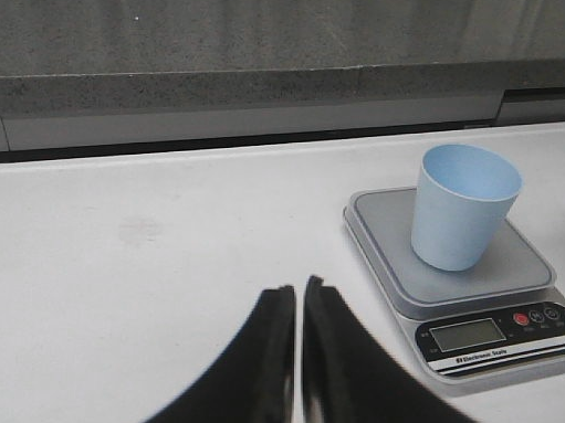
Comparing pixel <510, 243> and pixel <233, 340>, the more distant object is pixel <510, 243>.
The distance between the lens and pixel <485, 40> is 0.704 m.
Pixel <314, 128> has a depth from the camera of 0.658 m.
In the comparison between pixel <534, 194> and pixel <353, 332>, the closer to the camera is pixel <353, 332>.
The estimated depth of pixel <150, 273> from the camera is 0.466 m.
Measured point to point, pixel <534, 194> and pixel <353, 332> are 0.571 m apart.
